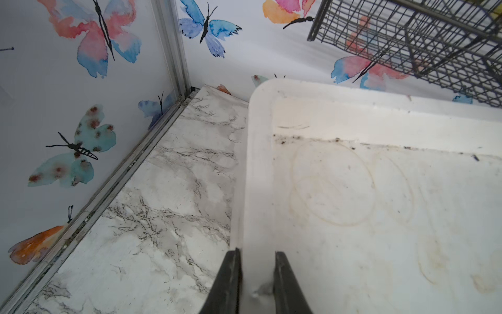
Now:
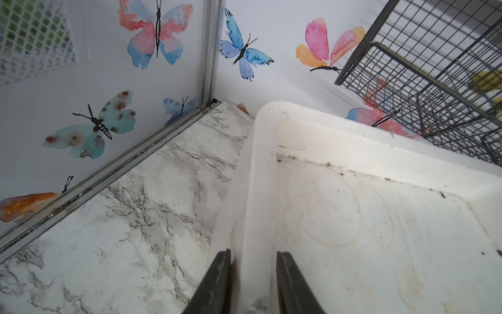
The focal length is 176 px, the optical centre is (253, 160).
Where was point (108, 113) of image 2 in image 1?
[84, 135]
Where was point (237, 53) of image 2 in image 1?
[200, 30]
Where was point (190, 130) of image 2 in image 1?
[174, 127]
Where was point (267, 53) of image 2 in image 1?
[232, 21]
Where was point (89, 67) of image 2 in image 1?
[42, 93]
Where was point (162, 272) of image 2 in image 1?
[181, 272]
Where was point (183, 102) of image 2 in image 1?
[160, 99]
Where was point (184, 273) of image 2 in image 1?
[202, 267]
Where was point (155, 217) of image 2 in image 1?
[162, 224]
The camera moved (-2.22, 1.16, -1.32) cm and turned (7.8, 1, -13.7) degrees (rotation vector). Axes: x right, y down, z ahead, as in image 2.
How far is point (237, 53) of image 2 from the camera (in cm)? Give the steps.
In image 1: (200, 30)
Lens distortion: small, but non-square pixels can throw off triangulation
Estimated depth: about 42.0 cm
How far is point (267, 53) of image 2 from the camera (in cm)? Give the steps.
In image 1: (232, 21)
Lens distortion: small, but non-square pixels can throw off triangulation
Estimated depth: about 38.8 cm
